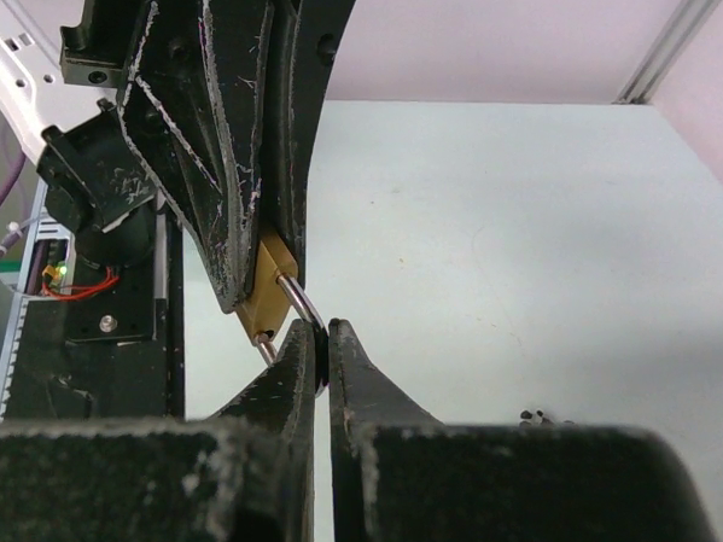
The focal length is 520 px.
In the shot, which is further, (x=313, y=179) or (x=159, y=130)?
(x=313, y=179)

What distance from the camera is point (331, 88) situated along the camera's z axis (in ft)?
2.49

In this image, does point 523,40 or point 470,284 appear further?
point 523,40

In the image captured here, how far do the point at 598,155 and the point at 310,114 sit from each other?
664 mm

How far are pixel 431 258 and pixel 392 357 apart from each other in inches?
5.09

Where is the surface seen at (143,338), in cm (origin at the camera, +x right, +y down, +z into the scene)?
(-18.5, 5.7, 42.8)

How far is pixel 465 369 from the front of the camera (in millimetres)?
477

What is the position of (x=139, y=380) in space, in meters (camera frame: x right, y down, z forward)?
(-0.180, 0.089, 0.408)

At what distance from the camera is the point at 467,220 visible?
1.949 ft

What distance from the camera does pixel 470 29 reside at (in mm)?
725

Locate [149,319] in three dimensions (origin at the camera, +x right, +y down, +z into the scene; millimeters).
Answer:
(-184, 42, 437)

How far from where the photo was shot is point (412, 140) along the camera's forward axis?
26.15 inches

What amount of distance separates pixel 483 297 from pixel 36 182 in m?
0.47

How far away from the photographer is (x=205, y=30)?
0.414ft

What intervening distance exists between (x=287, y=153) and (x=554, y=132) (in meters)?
0.67

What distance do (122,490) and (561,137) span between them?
781mm

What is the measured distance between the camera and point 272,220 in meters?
0.16

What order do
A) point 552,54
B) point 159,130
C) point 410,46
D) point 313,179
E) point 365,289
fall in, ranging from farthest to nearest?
point 552,54 → point 410,46 → point 313,179 → point 365,289 → point 159,130

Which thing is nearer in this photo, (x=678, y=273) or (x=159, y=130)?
(x=159, y=130)

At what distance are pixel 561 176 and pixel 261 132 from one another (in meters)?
0.60

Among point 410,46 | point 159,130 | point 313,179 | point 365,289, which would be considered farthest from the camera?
point 410,46

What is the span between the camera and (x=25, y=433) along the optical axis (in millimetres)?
33

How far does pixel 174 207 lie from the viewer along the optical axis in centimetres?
17.1
